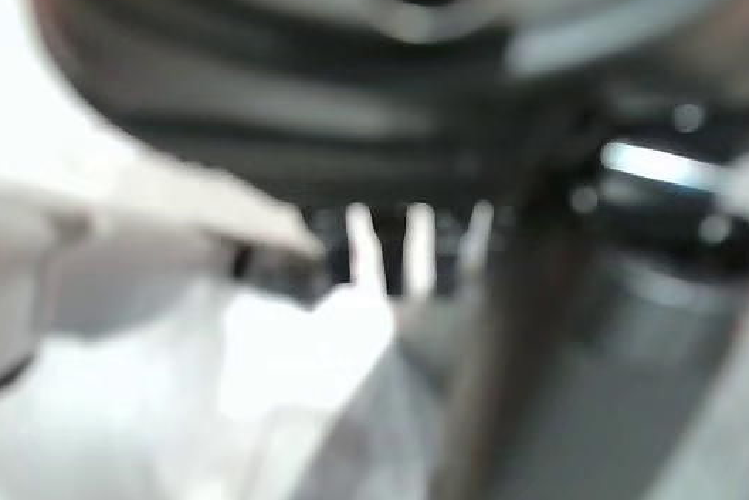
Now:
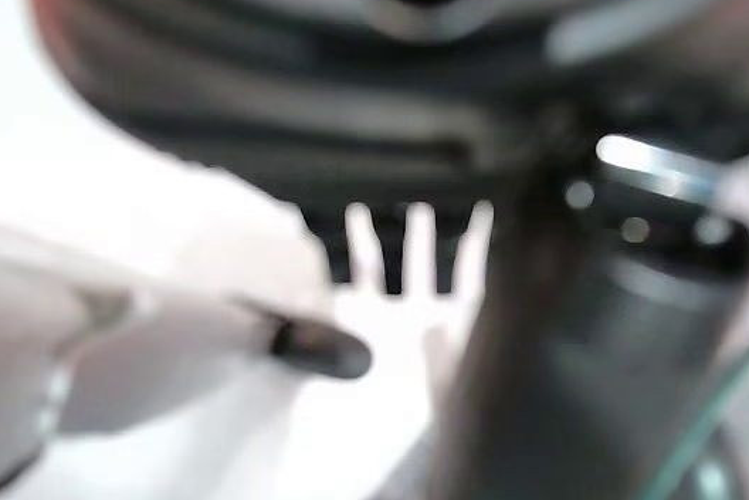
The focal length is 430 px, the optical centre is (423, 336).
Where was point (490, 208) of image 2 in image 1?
on the gripper
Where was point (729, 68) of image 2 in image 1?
on the gripper
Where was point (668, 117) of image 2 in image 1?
on the gripper
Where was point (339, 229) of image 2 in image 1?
on the gripper
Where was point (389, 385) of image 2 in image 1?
[353, 306]
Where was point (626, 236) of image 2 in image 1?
on the gripper
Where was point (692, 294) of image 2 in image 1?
on the gripper
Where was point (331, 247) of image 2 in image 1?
on the gripper
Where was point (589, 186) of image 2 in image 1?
on the gripper
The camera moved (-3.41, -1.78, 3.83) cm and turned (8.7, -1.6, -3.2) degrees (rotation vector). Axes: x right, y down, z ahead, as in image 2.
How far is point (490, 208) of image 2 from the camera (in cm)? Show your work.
In image 1: it moves with the camera, so can't triangulate
Depth by eye ≈ 6.9 cm
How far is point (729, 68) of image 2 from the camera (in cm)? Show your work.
In image 1: it moves with the camera, so can't triangulate
Depth by eye ≈ 4.3 cm
